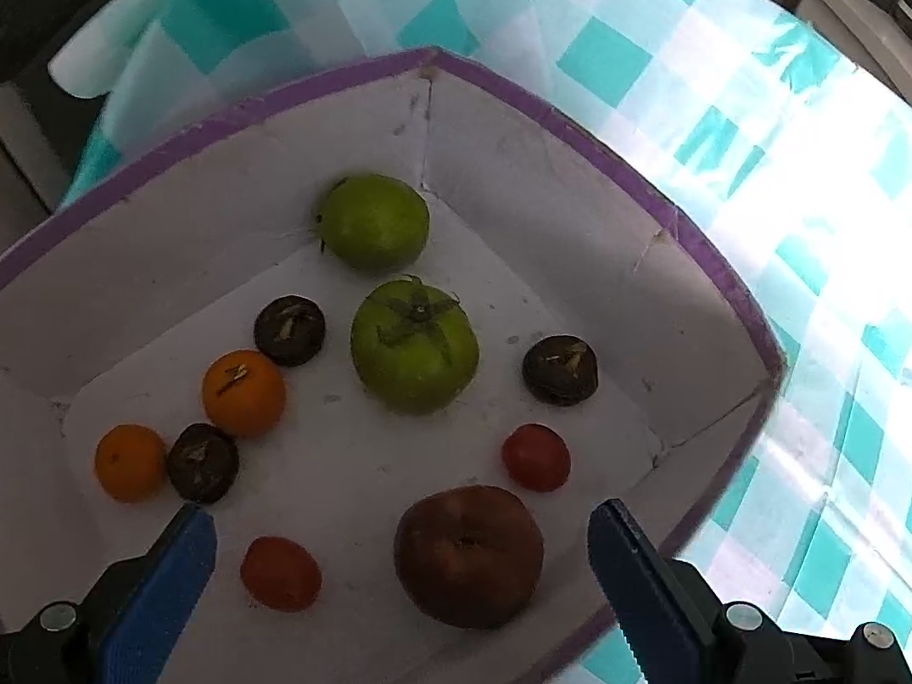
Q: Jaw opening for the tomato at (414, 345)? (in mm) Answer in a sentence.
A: The tomato at (414, 345) has a width of 64 millimeters.
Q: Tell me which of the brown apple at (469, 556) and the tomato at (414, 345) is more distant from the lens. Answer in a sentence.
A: In this photo, of the brown apple at (469, 556) and the tomato at (414, 345), the more distant one is the tomato.
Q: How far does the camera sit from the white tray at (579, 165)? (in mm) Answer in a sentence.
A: The white tray at (579, 165) has a depth from the camera of 233 millimeters.
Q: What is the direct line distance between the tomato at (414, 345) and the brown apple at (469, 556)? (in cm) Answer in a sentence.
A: As the crow flies, the tomato at (414, 345) to the brown apple at (469, 556) is 9.7 centimeters.
